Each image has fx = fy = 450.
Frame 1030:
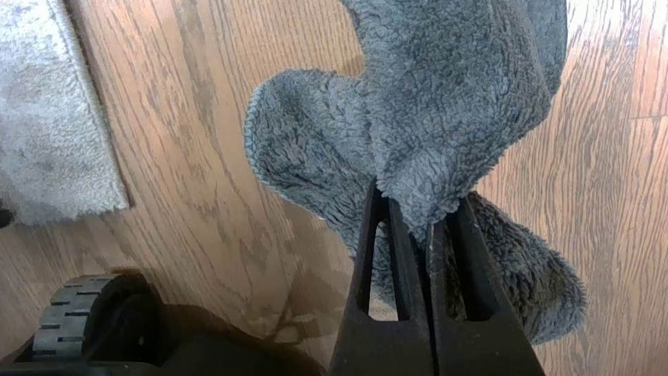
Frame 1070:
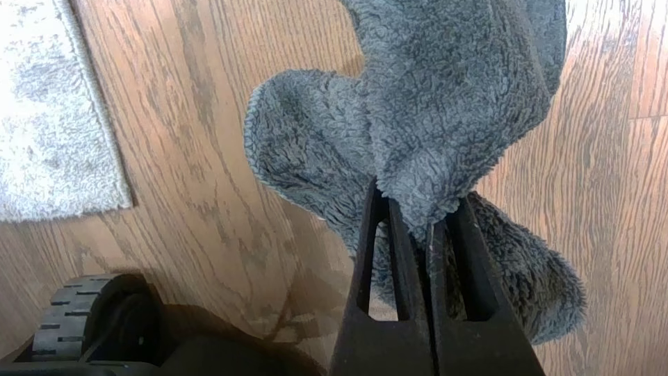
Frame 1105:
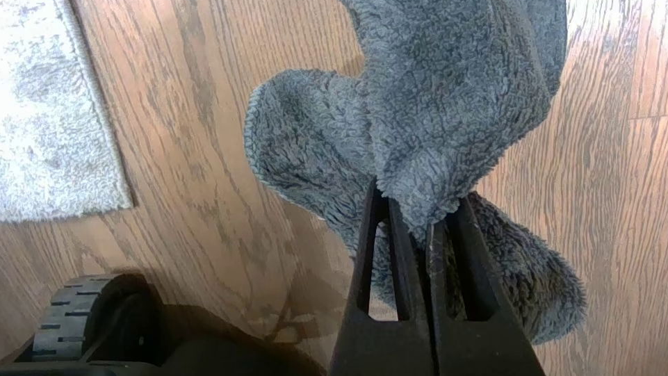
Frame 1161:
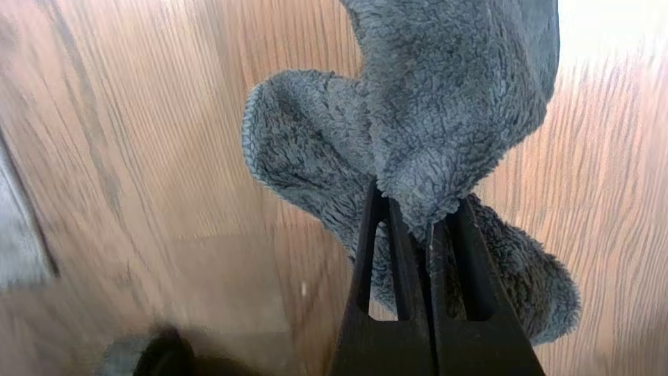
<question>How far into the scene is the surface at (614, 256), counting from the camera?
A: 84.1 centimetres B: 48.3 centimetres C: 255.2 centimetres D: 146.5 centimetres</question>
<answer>B</answer>
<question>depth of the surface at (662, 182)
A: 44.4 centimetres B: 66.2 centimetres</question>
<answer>A</answer>
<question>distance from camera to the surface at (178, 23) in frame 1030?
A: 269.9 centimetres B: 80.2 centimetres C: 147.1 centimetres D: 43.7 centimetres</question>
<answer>D</answer>
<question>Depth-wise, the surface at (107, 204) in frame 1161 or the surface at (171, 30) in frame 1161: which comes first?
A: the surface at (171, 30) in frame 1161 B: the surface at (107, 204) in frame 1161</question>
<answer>A</answer>
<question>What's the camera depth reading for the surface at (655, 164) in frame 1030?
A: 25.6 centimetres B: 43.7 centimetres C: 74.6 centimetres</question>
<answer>B</answer>
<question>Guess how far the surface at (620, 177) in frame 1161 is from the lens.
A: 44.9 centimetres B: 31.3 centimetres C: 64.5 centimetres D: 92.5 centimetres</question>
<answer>A</answer>
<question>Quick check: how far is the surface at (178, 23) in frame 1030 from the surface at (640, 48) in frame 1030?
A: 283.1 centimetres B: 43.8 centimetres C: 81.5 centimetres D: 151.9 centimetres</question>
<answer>B</answer>
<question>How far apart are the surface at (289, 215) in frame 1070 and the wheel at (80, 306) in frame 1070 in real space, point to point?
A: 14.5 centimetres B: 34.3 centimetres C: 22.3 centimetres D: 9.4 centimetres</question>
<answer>C</answer>
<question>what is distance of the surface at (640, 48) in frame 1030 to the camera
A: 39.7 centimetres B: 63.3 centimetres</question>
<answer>A</answer>
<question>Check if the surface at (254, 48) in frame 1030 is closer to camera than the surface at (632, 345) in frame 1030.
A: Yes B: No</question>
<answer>A</answer>
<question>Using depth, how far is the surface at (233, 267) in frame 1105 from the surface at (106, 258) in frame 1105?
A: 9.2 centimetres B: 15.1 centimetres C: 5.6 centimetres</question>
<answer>B</answer>
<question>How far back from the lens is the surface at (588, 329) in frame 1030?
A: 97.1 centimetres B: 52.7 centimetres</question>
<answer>B</answer>
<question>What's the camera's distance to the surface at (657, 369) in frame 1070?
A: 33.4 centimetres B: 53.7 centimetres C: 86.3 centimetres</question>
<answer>B</answer>
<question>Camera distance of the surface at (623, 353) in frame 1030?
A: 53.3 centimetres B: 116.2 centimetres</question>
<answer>A</answer>
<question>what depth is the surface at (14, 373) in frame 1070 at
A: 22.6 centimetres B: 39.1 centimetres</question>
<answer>B</answer>
